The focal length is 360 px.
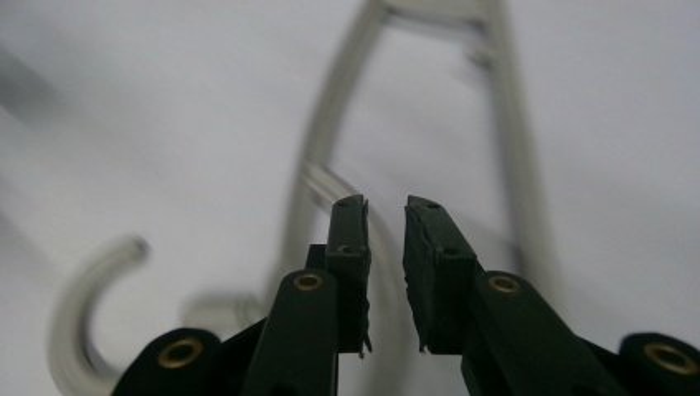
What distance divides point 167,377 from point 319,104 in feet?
0.462

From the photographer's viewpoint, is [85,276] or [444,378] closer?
[444,378]

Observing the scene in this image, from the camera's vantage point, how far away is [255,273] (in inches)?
5.81

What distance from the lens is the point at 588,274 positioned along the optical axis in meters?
0.138

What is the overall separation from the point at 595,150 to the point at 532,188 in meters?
0.034

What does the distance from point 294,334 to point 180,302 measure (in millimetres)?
111

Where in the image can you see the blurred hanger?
(326, 141)

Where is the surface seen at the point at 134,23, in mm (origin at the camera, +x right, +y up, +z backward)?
(-122, 99, -202)

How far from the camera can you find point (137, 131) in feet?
0.580

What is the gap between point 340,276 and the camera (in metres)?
0.073

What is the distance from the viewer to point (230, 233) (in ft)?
0.507

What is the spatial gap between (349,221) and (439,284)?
2.7 centimetres

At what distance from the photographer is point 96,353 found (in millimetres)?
141

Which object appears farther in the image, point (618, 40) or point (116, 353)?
point (618, 40)

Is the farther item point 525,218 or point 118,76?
point 118,76

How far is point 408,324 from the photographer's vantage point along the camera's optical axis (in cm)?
13.0

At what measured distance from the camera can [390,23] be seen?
0.616 feet

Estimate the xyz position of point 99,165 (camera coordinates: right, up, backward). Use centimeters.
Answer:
(-12.0, 1.5, -17.1)
